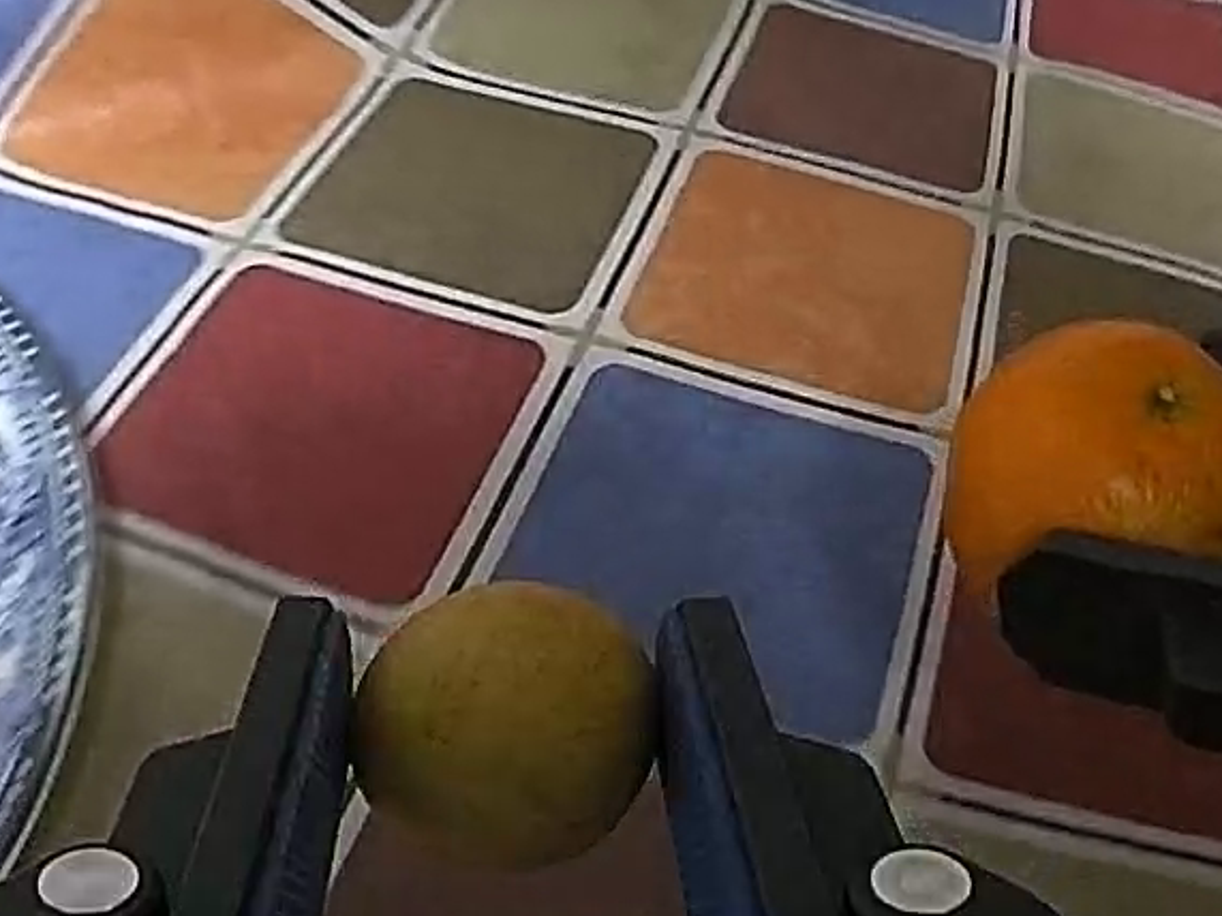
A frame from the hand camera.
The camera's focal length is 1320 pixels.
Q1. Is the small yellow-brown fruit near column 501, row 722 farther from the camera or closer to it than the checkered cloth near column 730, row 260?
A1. closer

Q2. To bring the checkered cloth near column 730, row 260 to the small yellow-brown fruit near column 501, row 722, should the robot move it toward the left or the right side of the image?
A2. left

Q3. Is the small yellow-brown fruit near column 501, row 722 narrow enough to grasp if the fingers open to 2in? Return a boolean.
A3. true

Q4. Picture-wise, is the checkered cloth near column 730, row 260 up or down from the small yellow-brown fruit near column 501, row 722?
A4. up

